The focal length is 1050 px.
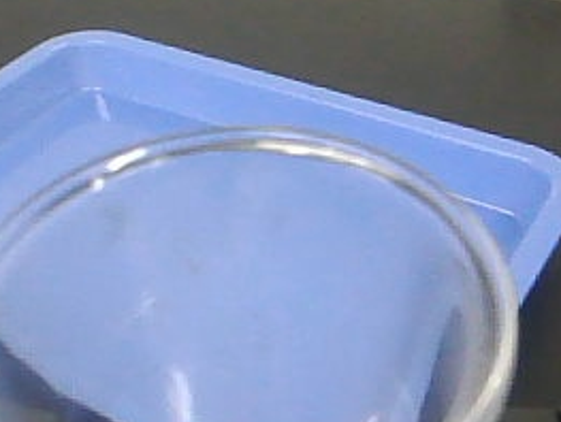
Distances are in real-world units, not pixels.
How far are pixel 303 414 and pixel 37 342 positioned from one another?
0.037m

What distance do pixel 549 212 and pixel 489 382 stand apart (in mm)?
415

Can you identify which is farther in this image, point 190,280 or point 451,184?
point 451,184

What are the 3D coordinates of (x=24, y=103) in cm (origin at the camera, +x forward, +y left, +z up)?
(61.1, 14.9, 6.3)

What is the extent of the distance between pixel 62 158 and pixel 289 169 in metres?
0.481

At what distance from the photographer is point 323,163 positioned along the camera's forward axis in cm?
12.1

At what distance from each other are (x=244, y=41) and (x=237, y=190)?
22.95 inches

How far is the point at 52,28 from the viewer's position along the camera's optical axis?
2.350 feet

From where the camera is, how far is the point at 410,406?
12.7 cm

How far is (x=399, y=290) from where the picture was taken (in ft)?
0.397

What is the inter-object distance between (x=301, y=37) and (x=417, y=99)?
106 mm

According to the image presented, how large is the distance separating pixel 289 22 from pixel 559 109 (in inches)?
7.72

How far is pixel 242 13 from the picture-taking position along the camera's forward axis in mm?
730

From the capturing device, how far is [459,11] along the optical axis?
730mm

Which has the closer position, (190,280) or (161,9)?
(190,280)

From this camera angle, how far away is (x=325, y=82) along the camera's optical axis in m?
0.653

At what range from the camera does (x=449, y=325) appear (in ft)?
0.371

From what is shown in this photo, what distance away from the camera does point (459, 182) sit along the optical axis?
0.550 m

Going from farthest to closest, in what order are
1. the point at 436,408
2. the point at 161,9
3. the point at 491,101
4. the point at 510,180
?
the point at 161,9, the point at 491,101, the point at 510,180, the point at 436,408

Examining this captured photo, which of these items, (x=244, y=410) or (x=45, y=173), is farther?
(x=45, y=173)

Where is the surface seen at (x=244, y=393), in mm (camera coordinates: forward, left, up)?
(133, 5, -23)

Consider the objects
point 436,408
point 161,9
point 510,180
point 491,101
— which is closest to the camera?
point 436,408

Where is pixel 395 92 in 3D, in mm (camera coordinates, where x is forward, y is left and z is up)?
(643, -70, 72)
